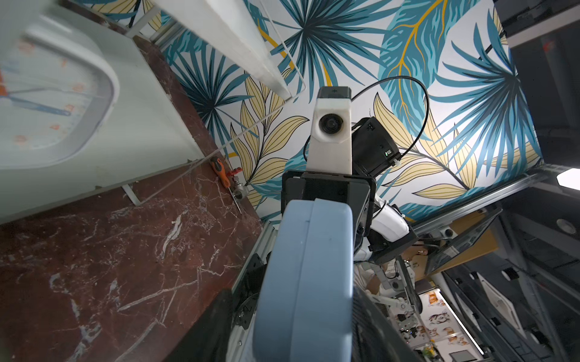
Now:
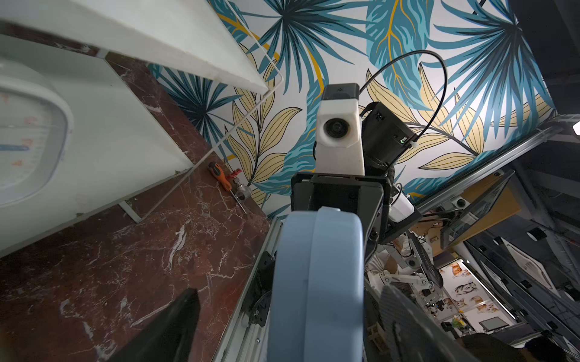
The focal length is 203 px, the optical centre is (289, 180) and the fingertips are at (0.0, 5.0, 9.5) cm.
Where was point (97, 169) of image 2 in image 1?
[116, 146]
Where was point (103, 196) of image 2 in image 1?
[120, 173]
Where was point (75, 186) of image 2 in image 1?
[96, 158]
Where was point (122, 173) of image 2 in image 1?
[139, 153]
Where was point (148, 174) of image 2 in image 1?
[163, 157]
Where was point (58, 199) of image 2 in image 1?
[78, 168]
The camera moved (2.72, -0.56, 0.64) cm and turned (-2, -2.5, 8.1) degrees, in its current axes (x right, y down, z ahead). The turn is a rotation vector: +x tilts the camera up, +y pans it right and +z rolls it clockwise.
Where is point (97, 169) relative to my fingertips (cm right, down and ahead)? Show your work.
Same point in image 1: (116, 146)
Lens distortion: small
Corrected for the turn = (116, 146) rotated by (2, 2.5, -8.1) degrees = (127, 163)
Parallax in x = 127 - 97 = 30 px
Pixels from centre = 127 - 289 = -162 px
Depth = (focal length · move right - pixels from centre · move ahead) / parallax = (203 · 2.72 - (-162) · 0.64) / 30 = (552.16 - (-103.68)) / 30 = 655.84 / 30 = 21.9 cm
Right of the camera ≈ -20.8 cm
Down from the camera ≈ -1.0 cm
From the fingertips = (right, down, depth) - fingertips = (-20.8, -1.0, 21.9) - (0.0, 5.0, 9.5) = (-20.8, -6.0, 12.4) cm
Is that point where the fingertips would close? no
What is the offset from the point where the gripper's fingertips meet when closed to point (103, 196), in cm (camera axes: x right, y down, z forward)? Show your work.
Same point in image 1: (120, 173)
Lens distortion: small
Corrected for the turn = (120, 173) rotated by (2, 2.5, -8.1) degrees = (135, 189)
Parallax in x = 135 - 103 = 32 px
Pixels from centre = 135 - 289 = -154 px
Depth = (focal length · move right - pixels from centre · move ahead) / parallax = (203 · 2.72 - (-154) · 0.64) / 32 = (552.16 - (-98.56)) / 32 = 650.72 / 32 = 20.3 cm
Right of the camera = (x - centre x) · depth / focal length = (103 - 289) · 20.3 / 203 = -18.6 cm
Down from the camera = (y - centre y) · depth / focal length = (196 - 180) · 20.3 / 203 = 1.6 cm
From the fingertips = (right, down, depth) - fingertips = (-18.6, 1.6, 20.3) - (0.0, 5.0, 9.5) = (-18.6, -3.4, 10.8) cm
Is that point where the fingertips would close? no
